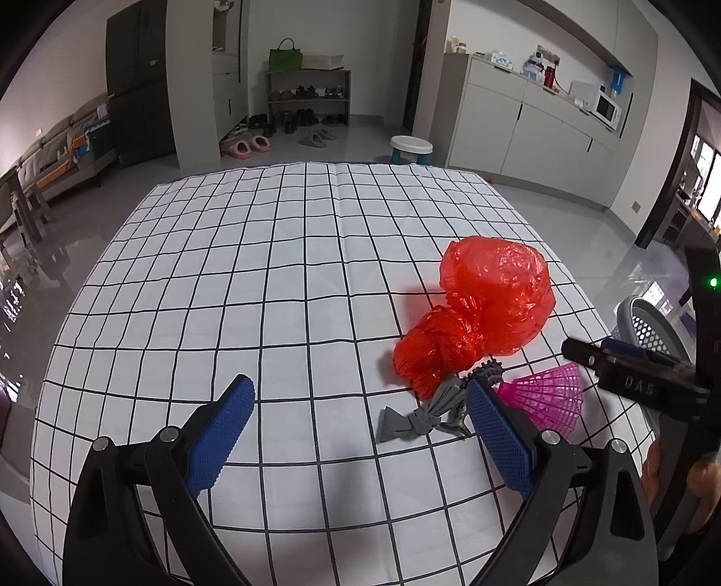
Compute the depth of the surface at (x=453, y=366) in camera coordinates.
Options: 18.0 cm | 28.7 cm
18.0 cm
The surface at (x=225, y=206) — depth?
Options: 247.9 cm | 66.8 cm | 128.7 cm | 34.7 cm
34.7 cm
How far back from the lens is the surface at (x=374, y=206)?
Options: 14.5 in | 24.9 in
14.5 in
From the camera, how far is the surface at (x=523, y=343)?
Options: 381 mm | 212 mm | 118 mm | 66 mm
212 mm
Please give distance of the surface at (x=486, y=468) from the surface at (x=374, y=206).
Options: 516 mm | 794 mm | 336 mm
336 mm
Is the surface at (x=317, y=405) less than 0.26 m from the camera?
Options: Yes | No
Yes
